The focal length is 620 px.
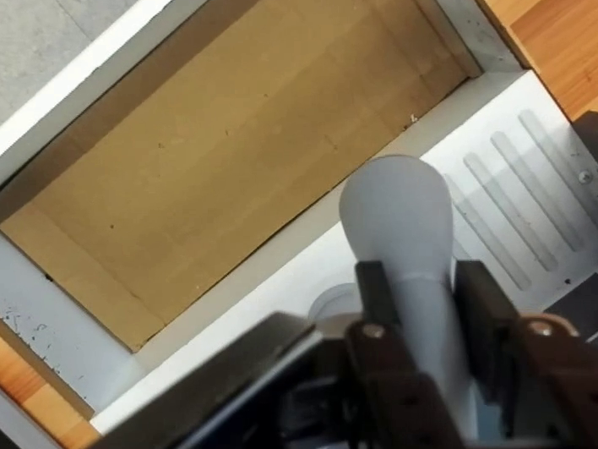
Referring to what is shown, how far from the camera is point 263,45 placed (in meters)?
0.412

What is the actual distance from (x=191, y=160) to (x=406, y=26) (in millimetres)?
171

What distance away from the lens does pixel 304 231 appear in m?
0.394

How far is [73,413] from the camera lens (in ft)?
1.224

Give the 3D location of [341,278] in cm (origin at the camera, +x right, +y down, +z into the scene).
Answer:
(2.5, 3.1, 35.3)

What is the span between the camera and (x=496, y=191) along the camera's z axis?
339 mm

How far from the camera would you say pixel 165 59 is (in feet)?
1.346

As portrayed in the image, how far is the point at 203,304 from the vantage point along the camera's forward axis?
0.430 metres

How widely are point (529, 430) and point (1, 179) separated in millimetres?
402

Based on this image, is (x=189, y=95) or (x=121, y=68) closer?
(x=121, y=68)

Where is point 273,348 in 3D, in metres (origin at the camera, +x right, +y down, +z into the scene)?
(-0.005, 0.023, 0.114)

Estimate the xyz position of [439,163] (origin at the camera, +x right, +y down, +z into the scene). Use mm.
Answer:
(77, -33, 337)

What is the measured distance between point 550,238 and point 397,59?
0.160 meters

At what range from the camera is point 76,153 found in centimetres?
42.4

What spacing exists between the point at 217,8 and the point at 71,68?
10.7 centimetres

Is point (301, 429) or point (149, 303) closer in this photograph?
point (301, 429)

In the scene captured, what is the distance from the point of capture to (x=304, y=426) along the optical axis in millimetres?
112

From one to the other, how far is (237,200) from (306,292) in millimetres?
112

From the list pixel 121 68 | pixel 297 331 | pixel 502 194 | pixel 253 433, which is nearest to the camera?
pixel 253 433

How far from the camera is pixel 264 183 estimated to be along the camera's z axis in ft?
1.436

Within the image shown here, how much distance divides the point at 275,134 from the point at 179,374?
172 mm

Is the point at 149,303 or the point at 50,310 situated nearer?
the point at 50,310

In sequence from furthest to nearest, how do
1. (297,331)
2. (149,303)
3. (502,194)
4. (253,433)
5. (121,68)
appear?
(149,303) → (121,68) → (502,194) → (297,331) → (253,433)
